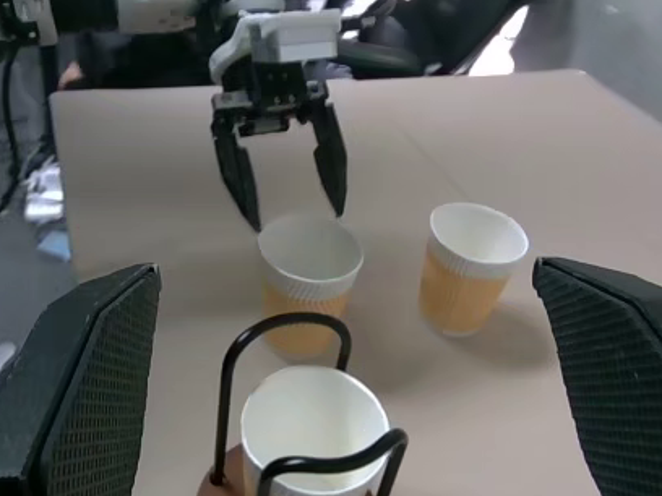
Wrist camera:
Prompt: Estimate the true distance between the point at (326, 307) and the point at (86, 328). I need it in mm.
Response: roughly 352 millimeters

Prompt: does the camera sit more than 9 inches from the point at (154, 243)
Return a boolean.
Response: true

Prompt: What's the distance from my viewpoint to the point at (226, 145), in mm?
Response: roughly 399 millimeters

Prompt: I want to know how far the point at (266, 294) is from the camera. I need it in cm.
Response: roughly 44.2 centimeters

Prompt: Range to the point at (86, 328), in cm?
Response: roughly 7.6 centimeters

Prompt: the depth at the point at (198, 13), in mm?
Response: roughly 409 millimeters

